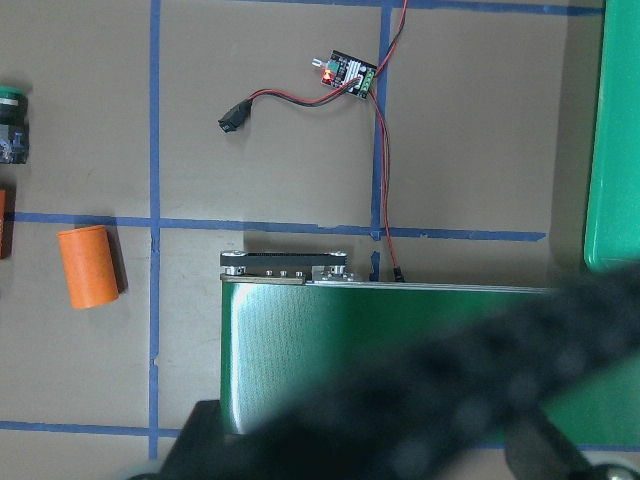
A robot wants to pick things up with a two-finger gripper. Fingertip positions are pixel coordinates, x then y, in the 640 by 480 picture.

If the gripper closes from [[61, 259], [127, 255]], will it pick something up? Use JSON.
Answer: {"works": true}

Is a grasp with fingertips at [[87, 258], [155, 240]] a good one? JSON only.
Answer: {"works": false, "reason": "finger_hits_object"}

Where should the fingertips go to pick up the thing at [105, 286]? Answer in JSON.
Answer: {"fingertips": [[62, 275], [129, 257]]}

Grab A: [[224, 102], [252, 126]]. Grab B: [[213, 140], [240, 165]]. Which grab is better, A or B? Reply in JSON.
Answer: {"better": "A", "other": "misses"}

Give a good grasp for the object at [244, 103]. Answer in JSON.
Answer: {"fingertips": [[225, 102], [252, 128]]}

